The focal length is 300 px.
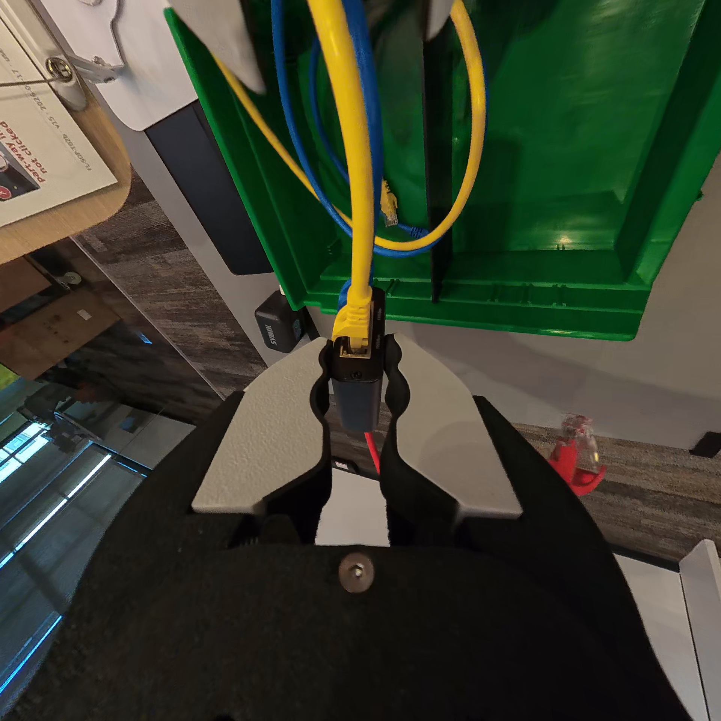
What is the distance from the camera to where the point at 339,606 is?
0.045m

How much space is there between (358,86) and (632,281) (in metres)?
0.249

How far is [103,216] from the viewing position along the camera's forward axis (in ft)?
0.760

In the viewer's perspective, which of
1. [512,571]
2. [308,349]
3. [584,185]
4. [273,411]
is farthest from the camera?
[584,185]

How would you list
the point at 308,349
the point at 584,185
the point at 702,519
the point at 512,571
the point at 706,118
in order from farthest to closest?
the point at 702,519 > the point at 584,185 > the point at 706,118 > the point at 308,349 > the point at 512,571

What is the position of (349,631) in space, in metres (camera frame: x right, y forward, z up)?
(-0.002, 0.043, -0.039)

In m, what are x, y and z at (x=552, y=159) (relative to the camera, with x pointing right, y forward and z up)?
(0.145, 0.227, 0.151)

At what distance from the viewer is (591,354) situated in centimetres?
32.7

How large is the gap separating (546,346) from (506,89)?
0.796 feet

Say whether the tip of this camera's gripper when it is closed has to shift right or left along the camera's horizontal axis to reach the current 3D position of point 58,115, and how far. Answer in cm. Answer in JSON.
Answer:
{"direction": "left", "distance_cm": 19.3}

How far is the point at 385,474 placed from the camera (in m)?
0.076

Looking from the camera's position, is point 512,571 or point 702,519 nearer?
point 512,571

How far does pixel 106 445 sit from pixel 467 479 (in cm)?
591.6

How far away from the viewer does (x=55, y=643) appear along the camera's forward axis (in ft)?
0.142

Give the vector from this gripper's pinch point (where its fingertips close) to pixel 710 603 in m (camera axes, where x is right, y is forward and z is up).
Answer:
(1.747, 1.365, -1.222)

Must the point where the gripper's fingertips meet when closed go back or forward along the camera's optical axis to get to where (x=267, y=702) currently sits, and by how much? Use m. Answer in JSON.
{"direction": "back", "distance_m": 0.107}

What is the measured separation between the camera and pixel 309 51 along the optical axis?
0.240 m

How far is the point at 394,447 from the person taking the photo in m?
0.076

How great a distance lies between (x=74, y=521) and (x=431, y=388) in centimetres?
544.0

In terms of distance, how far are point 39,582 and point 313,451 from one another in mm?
5215

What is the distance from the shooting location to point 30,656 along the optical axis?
2719mm

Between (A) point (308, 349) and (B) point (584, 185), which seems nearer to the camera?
(A) point (308, 349)

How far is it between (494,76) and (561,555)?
0.284 meters

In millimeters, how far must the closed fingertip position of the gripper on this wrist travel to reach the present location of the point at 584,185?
230

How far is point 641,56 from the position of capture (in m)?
0.180

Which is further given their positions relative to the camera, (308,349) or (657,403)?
(657,403)

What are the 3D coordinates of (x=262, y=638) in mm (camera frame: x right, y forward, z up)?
(-14, 42, -39)
